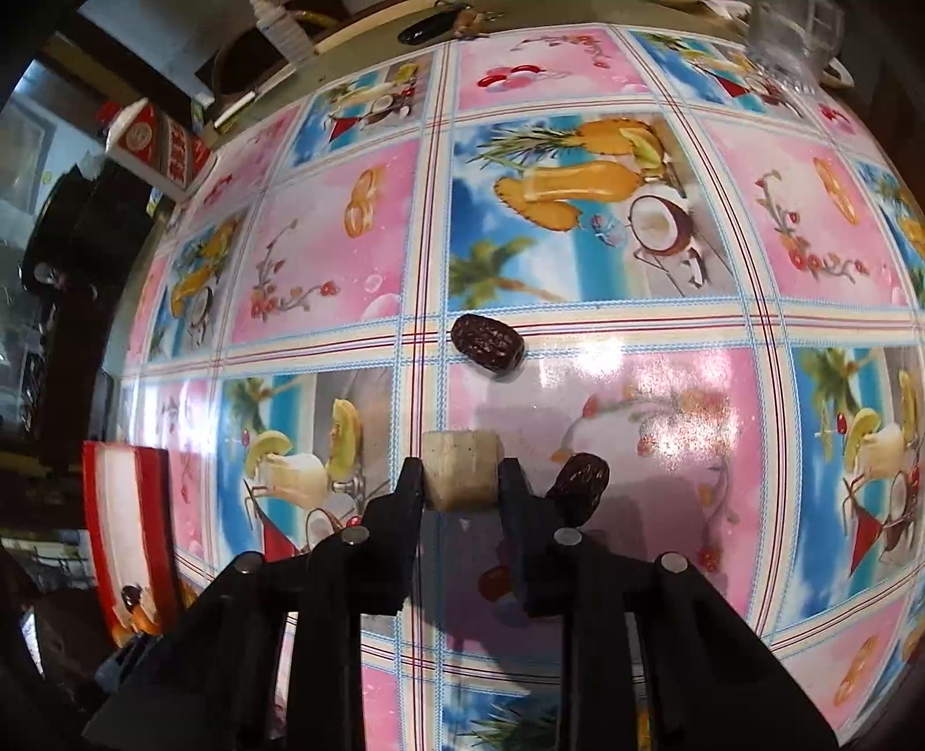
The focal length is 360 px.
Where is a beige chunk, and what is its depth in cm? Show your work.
Position in the image: (461, 460)
Edges: (461, 431), (464, 510)
Size in the image = sqrt((464 - 461)**2 + (510 - 431)**2) = 79 px
Actual size ~ 2.6 cm
Depth = focal length * actual size / size in the image = 360 * 2.6 / 79 = 11.8 cm
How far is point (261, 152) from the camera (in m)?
0.249
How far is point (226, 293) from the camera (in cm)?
20.6
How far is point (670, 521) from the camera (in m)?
0.105
